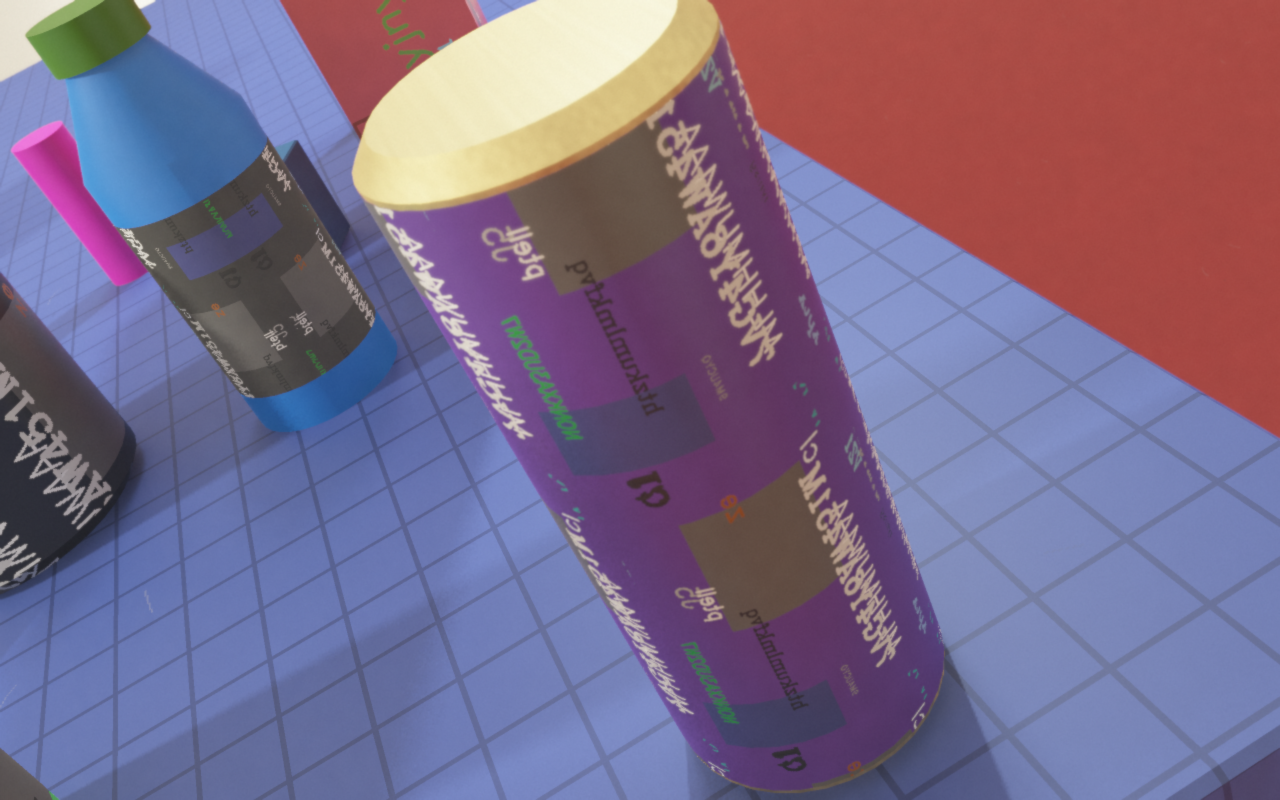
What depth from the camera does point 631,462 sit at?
16.6 cm

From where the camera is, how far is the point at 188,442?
0.41m

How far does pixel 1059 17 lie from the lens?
6.951 feet

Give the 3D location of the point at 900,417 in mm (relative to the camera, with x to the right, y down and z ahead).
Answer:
(61, 4, 283)

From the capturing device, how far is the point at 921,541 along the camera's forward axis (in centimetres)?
25.1

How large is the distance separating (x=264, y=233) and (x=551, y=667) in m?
0.17

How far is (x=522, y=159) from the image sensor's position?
14.0 cm

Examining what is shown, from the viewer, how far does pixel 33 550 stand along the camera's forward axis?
1.219ft

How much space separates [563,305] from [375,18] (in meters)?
0.30

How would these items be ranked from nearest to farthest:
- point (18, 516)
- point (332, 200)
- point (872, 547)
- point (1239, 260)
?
point (872, 547)
point (18, 516)
point (332, 200)
point (1239, 260)

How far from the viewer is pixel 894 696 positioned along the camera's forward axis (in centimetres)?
20.5

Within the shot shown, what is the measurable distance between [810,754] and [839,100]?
83.11 inches

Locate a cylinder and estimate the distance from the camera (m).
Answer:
(74, 201), 0.530 m

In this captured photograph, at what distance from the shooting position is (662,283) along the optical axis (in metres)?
0.15

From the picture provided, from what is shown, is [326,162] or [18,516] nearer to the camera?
[18,516]

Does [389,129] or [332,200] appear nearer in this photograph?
[389,129]

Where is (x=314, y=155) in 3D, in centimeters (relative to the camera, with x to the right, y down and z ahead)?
(-16.0, -12.0, 59.3)

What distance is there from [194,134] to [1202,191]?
153.8cm
